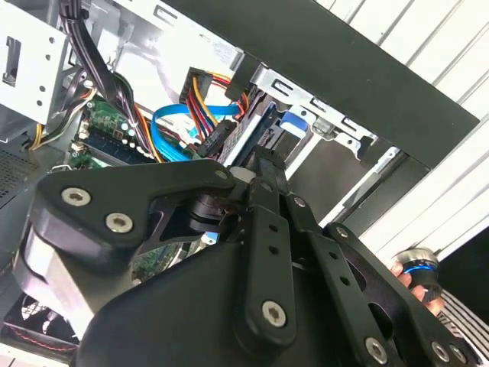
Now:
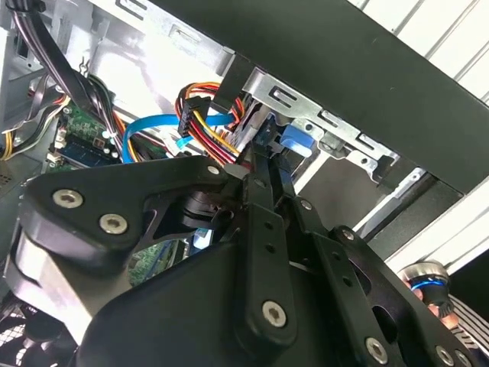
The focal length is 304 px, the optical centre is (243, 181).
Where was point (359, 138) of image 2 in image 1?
[344, 121]
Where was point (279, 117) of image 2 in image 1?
[279, 104]
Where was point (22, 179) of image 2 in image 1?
[48, 167]
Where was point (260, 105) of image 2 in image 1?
[264, 95]
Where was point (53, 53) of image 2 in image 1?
[93, 54]
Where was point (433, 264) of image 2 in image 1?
[424, 250]
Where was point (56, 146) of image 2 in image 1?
[81, 136]
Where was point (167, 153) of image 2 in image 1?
[181, 142]
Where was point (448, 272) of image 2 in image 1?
[438, 258]
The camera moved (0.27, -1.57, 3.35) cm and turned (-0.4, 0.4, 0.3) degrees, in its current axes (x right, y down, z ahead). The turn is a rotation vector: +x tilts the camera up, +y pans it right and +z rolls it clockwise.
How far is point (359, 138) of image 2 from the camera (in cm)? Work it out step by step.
Same point in image 1: (344, 121)
Lens distortion: small
Without the rotation = (344, 121) rotated by (0.4, -0.4, -0.3) degrees = (341, 118)
Shift in y = 118 − 138 = -20 px
Pixels from centre = 118 − 181 = -63 px
Depth = (focal length × move down − pixels from centre × move ahead) / shift = (304 × (-1.57) − (-63) × 3.35) / (-20) = (-477.28 − (-211.05)) / (-20) = -266.23 / (-20) = 13.3 cm
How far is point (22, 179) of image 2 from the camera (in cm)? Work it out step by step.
Same point in image 1: (48, 167)
Lens distortion: small
Without the rotation = (48, 167) rotated by (0.4, -0.4, -0.3) degrees = (45, 166)
Shift in x = 45 − 22 = 23 px
Pixels from centre = 45 − 243 = -198 px
Depth = (focal length × move right − pixels from centre × move ahead) / shift = (304 × 0.27 − (-198) × 3.35) / 23 = (82.08 − (-663.3)) / 23 = 745.38 / 23 = 32.4 cm
